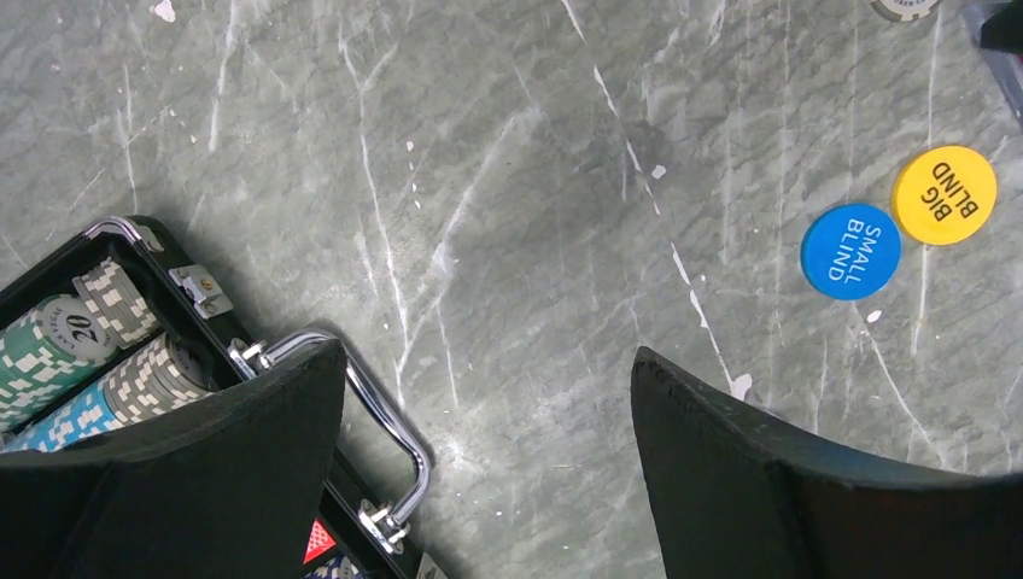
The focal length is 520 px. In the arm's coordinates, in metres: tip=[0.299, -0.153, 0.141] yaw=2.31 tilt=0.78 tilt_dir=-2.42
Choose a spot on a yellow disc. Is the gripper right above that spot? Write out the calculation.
Yellow disc: pixel (946, 186)
Where the gripper would land: (497, 298)
Offset right in the image ≈ 0.228 m
Offset up in the image ≈ 0.060 m
Image right, in the arm's axes = (cos(yaw), sin(yaw)) = (cos(2.31), sin(2.31)) = (-0.674, 0.739)
Image up, in the arm's axes = (-sin(yaw), cos(yaw)) = (-0.739, -0.674)
Move = offset right × image right + offset up × image up = 0.228 × (-0.674, 0.739) + 0.060 × (-0.739, -0.674) = (-0.198, 0.128) m
New position = tip + move = (0.299, -0.153) + (-0.198, 0.128) = (0.101, -0.025) m
Length of the move = √((-0.198)² + 0.128²) = 0.236 m
Lined up (within 0.02 m)? 0.236 ≥ 0.02, so no
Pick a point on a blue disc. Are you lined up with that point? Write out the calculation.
Blue disc: pixel (851, 253)
Where the gripper would land: (497, 298)
Offset right in the image ≈ 0.184 m
Offset up in the image ≈ 0.025 m
Image right, in the arm's axes = (cos(yaw), sin(yaw)) = (cos(2.31), sin(2.31)) = (-0.674, 0.739)
Image up, in the arm's axes = (-sin(yaw), cos(yaw)) = (-0.739, -0.674)
Move = offset right × image right + offset up × image up = 0.184 × (-0.674, 0.739) + 0.025 × (-0.739, -0.674) = (-0.142, 0.119) m
New position = tip + move = (0.299, -0.153) + (-0.142, 0.119) = (0.157, -0.034) m
Length of the move = √((-0.142)² + 0.119²) = 0.185 m
Lined up (within 0.02 m)? 0.185 ≥ 0.02, so no
